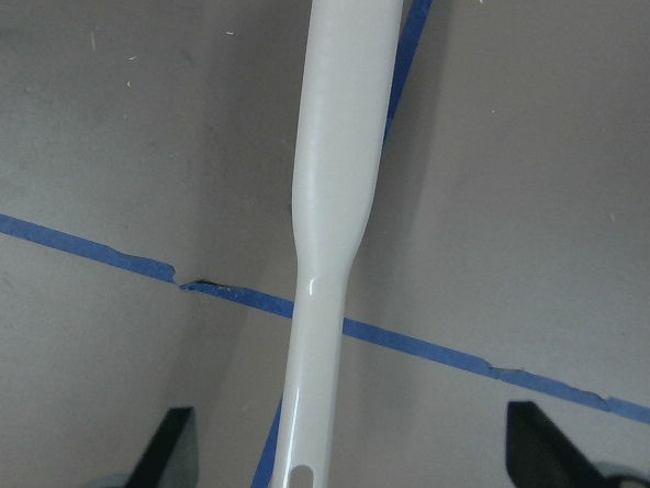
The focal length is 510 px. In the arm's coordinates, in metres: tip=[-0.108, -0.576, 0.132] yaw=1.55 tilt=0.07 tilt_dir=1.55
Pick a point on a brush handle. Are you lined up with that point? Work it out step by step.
Brush handle: at (357, 2)
Going straight down, the gripper lands at: (327, 347)
Error right in the image ≈ 0.015 m
Error up in the image ≈ 0.149 m
Image right, in the arm's axes = (cos(yaw), sin(yaw)) = (cos(1.55), sin(1.55)) = (0.021, 1.000)
Image up, in the arm's axes = (-sin(yaw), cos(yaw)) = (-1.000, 0.021)
Move = error right * image right + error up * image up = 0.015 * (0.021, 1.000) + 0.149 * (-1.000, 0.021) = (-0.149, 0.018) m
Goal = tip + move = (-0.108, -0.576) + (-0.149, 0.018) = (-0.257, -0.558) m
Distance to move = sqrt((-0.149)^2 + 0.018^2) = 0.150 m
Lined up (within 0.02 m)? 0.150 >= 0.02, so no
